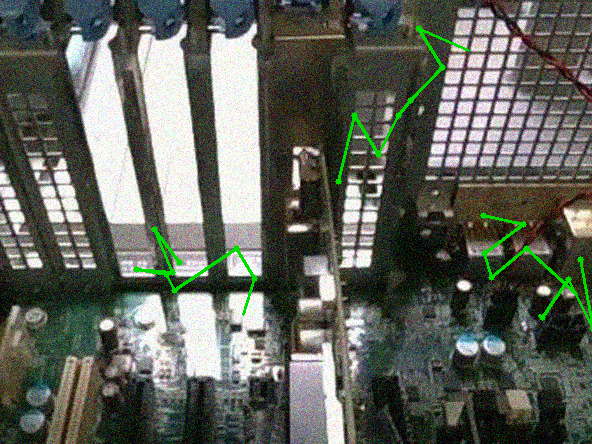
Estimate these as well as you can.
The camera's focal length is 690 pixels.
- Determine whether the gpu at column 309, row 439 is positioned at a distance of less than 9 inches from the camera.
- yes
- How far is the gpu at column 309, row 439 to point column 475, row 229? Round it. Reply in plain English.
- approx 6 inches
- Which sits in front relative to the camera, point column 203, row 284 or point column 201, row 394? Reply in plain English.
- point column 201, row 394
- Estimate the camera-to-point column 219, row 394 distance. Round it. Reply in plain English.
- 9 inches, roughly.
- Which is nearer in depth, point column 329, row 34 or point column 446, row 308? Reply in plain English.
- That's point column 329, row 34.
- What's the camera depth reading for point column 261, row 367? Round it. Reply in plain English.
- Close to 10 inches.
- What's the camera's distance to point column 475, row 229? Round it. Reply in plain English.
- The camera is 11 inches from point column 475, row 229.
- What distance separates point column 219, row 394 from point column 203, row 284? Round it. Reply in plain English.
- Close to 2 inches.
